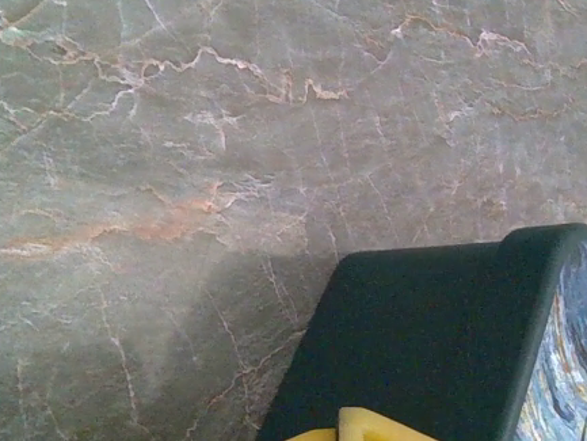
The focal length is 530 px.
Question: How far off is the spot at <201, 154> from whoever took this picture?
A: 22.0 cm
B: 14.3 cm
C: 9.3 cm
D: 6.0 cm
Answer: B

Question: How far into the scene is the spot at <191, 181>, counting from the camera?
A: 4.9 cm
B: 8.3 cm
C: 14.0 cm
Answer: C

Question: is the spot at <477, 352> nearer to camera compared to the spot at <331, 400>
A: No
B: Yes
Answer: B

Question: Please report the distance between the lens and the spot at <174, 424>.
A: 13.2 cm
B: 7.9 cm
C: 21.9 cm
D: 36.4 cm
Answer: A

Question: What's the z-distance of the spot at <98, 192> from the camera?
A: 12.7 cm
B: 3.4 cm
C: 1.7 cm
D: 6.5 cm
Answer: A

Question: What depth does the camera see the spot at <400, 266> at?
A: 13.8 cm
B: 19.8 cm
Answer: A

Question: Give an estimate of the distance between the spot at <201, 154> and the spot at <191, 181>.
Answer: 0.8 cm

